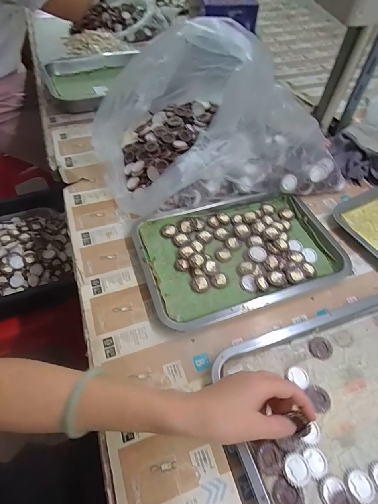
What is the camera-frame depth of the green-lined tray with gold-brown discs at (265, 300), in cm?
47.3
